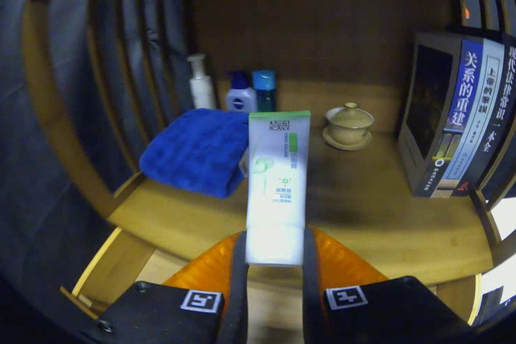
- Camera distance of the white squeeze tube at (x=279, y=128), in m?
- 0.142 m or so.
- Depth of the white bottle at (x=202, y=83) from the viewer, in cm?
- The camera is 43.1 cm from the white bottle at (x=202, y=83).
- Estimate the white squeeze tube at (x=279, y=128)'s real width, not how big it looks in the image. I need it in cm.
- About 3.3 cm.
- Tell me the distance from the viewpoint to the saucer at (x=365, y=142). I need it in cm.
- The saucer at (x=365, y=142) sits about 39.3 cm away.
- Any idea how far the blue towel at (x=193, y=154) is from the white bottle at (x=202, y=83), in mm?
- Straight line: 197 mm.
